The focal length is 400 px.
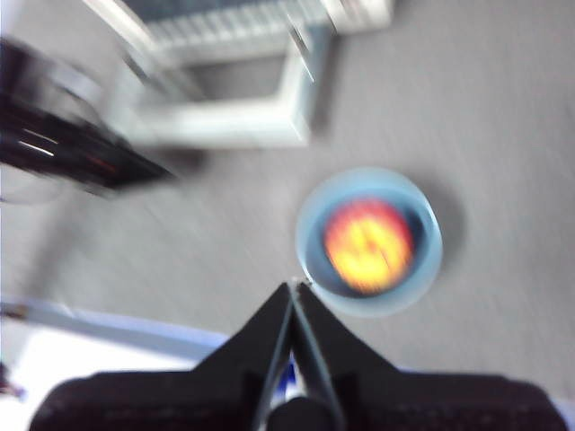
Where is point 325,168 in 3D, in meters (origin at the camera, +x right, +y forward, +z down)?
(0.034, 0.447, -0.051)

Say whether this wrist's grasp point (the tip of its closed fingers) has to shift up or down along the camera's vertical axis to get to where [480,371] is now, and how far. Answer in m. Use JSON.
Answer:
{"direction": "down", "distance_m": 0.103}

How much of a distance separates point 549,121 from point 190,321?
16.20 inches

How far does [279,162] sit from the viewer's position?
47.4 centimetres

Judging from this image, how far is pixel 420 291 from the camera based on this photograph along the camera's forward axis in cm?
36.8

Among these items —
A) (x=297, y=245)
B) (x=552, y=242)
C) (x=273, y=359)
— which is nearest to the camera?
(x=273, y=359)

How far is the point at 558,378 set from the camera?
31.2 centimetres

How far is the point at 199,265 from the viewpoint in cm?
46.9

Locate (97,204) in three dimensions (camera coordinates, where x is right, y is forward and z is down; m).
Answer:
(-0.274, 0.565, -0.014)

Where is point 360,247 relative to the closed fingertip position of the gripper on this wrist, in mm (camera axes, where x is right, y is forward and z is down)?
(55, 202, 2)

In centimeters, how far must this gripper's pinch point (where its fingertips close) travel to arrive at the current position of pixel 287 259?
29.8

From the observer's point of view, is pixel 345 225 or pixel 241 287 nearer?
pixel 345 225

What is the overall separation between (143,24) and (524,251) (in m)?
0.520

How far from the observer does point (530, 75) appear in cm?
39.4

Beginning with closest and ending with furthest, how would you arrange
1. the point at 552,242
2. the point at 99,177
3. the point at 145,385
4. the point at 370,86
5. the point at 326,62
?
the point at 145,385, the point at 552,242, the point at 99,177, the point at 370,86, the point at 326,62

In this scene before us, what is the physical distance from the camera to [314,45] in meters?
0.484

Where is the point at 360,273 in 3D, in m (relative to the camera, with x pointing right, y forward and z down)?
(0.054, 0.330, 0.049)

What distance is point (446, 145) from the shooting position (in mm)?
403

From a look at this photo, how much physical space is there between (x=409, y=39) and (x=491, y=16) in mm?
86

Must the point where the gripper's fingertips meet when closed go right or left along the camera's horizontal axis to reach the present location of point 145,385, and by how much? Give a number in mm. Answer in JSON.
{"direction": "left", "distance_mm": 20}

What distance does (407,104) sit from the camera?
0.434 m

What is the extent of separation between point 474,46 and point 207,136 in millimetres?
325

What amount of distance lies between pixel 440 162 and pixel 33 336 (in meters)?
0.540

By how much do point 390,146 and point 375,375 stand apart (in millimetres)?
390

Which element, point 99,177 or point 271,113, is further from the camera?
point 271,113

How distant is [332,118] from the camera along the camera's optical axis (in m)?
0.465

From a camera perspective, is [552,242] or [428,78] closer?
[552,242]
